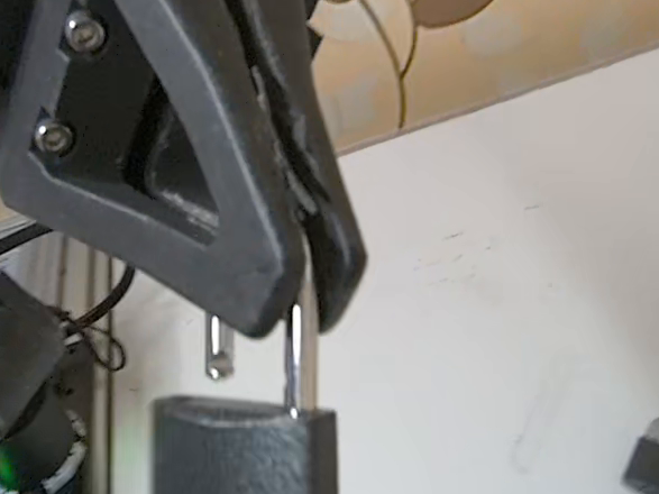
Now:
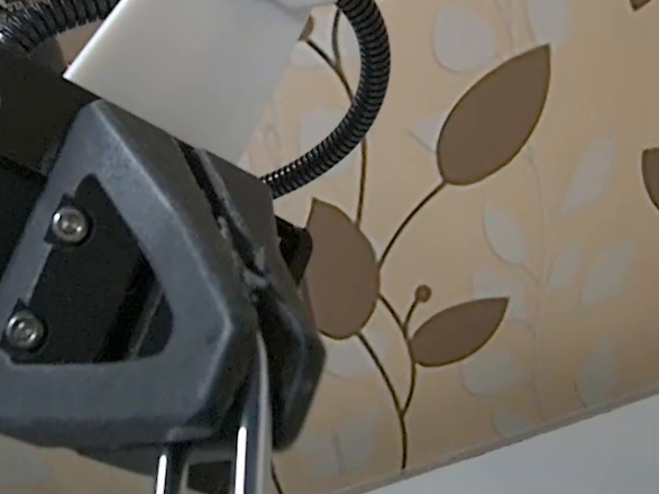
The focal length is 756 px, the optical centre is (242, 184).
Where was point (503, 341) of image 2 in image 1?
[509, 1]
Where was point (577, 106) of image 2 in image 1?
out of view
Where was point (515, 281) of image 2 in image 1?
out of view
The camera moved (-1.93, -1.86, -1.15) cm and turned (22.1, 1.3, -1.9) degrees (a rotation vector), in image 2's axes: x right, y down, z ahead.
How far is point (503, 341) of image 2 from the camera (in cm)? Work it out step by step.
In image 1: (509, 1)
Lens distortion: small, but non-square pixels can throw off triangulation
Depth by eye ≈ 78.4 cm
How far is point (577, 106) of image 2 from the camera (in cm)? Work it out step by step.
In image 1: out of view, so can't triangulate
Depth by eye ≈ 74.6 cm
